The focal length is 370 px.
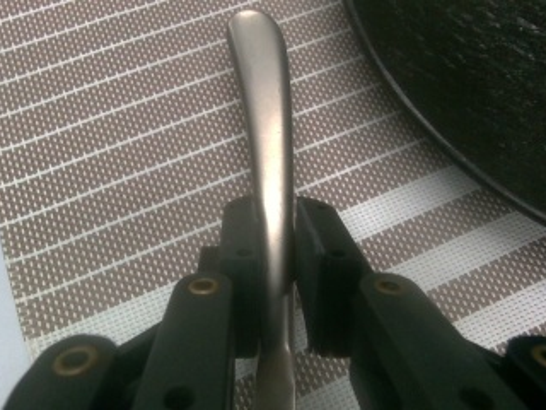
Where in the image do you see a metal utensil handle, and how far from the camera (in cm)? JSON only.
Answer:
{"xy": [270, 146], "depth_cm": 10.0}

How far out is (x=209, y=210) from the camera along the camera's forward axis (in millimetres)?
120

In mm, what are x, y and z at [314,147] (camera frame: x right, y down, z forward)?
(14, -20, 130)

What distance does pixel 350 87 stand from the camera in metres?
0.138

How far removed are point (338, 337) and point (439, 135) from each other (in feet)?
0.216

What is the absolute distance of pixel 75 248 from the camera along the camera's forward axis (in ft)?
0.367

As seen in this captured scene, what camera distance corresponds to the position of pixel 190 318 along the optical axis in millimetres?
60

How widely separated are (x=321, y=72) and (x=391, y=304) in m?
0.097

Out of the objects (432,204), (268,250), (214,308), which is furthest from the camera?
(432,204)

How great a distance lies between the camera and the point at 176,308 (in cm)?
6.3

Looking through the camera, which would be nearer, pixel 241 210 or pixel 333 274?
pixel 333 274

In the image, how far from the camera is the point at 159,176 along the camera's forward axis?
0.396 ft

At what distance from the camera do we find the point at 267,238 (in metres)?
0.095

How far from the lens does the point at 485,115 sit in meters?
0.122

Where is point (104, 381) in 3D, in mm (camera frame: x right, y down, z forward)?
(-24, 26, 52)

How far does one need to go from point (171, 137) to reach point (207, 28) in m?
0.046

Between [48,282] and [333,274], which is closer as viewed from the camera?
[333,274]
